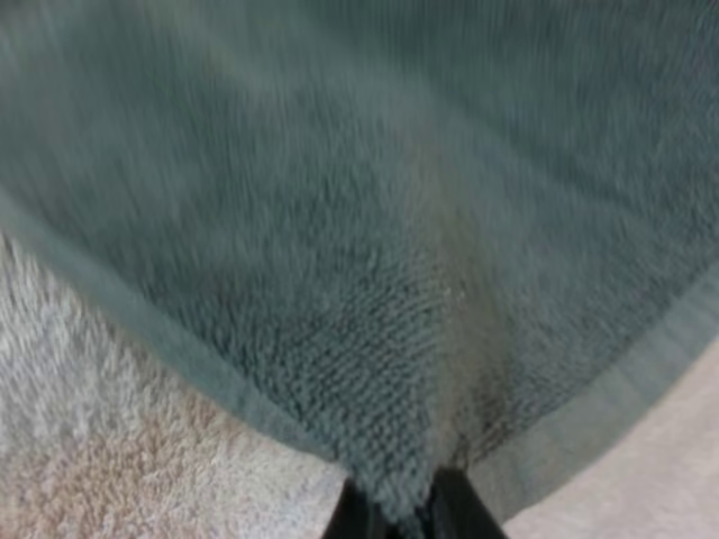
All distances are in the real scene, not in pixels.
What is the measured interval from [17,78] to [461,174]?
96mm

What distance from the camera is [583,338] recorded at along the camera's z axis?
0.497ft

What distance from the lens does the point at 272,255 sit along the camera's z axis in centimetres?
14.2

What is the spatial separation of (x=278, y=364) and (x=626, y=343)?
0.255ft

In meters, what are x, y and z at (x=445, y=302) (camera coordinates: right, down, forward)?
(0.015, 0.004, 0.143)

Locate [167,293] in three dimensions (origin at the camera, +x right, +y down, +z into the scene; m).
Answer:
(-0.041, 0.002, 0.138)

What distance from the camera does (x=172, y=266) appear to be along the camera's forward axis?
13.9cm

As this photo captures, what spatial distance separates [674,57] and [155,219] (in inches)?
5.26

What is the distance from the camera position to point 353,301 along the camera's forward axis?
14.0 centimetres

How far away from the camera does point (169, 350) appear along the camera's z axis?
13.8cm

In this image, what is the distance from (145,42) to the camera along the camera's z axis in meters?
0.147

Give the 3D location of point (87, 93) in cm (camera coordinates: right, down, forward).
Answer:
(-6.0, -3.9, 14.4)

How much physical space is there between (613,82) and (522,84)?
24 mm

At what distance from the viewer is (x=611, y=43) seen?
0.566ft

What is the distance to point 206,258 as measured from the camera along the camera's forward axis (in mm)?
140

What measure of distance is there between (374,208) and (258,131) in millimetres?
30

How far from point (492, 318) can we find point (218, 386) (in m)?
0.059

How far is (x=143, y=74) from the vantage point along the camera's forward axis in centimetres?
14.7
